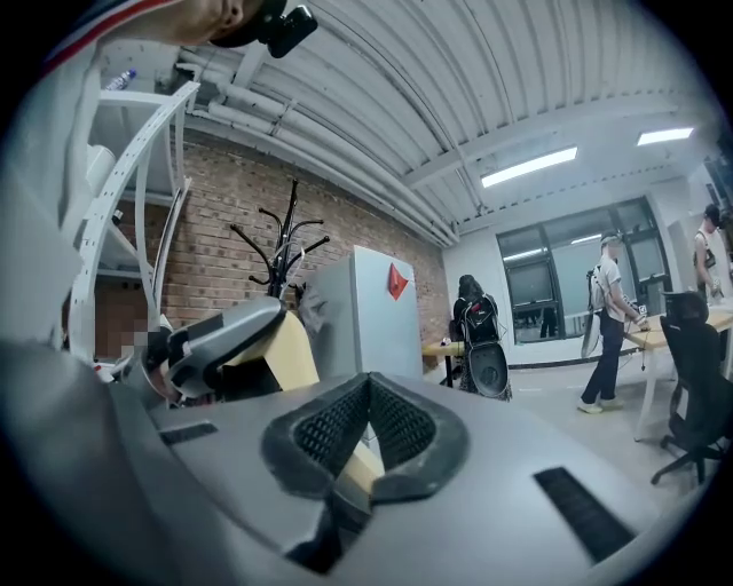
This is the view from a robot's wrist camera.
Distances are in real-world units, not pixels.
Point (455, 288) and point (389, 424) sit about 3.59 metres from each other.
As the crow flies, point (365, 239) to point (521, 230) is 2.99 metres.
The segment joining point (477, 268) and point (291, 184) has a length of 3.24 metres.
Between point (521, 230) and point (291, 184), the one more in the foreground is point (291, 184).
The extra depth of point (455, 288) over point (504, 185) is 1.27 metres.
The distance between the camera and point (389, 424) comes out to 0.08 metres.
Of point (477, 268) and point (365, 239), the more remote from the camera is point (477, 268).
